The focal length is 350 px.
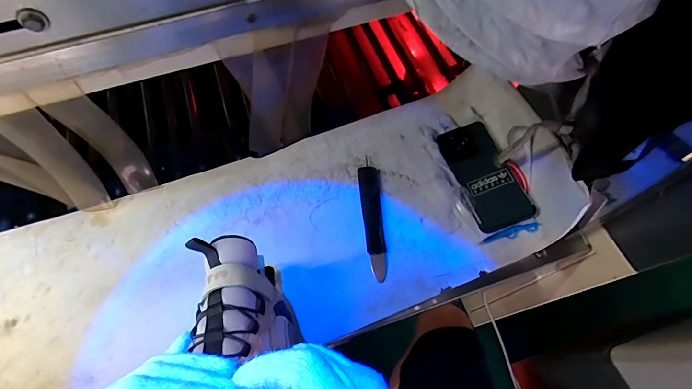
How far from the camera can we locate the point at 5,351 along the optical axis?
17.64 inches

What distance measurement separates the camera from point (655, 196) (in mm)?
384

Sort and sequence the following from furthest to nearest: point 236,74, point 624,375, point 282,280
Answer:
1. point 624,375
2. point 282,280
3. point 236,74

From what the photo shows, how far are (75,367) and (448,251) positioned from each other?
1.631ft

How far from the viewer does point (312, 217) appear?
516 mm

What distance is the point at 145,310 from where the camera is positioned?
1.524ft

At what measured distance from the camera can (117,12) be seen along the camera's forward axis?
32.6cm

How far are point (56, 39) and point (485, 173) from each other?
0.509m

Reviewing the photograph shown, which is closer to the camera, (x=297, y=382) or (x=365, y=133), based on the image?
(x=297, y=382)

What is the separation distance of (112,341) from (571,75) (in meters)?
0.584

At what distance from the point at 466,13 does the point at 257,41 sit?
22.7cm

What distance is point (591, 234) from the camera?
48.3 cm

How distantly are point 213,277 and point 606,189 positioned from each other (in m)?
0.534

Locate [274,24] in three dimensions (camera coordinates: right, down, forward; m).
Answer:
(-0.076, -0.180, 0.376)

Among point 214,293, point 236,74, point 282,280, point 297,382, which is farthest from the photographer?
point 282,280

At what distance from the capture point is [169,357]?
0.246 m

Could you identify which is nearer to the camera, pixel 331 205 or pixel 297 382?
pixel 297 382

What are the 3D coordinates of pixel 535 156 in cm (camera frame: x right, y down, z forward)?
(26.7, -5.4, 49.9)

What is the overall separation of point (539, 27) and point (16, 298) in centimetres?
66.7

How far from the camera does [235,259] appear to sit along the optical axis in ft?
1.120

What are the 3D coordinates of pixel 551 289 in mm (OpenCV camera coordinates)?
(353, 163, 609)

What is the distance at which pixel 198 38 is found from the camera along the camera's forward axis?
1.200 ft

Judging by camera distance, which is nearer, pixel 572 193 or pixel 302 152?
pixel 572 193
